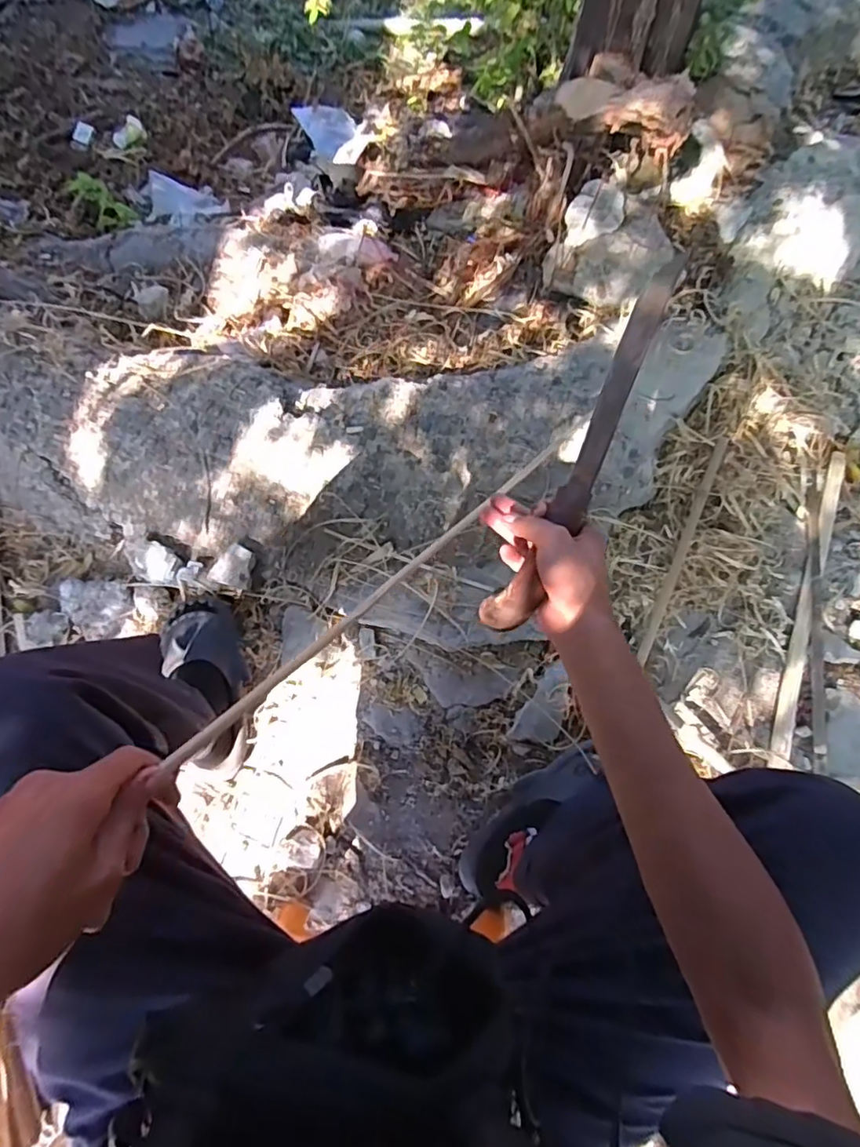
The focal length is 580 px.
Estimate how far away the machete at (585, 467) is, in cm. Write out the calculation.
Edges: (686, 255), (497, 630)
Physical span ≈ 38.5 cm
Span in the image = √((686 − 497)² + (630 − 255)²) = 420 px
Depth = focal length × physical span / span in the image = 580 × 38.5 / 420 = 53.2 cm
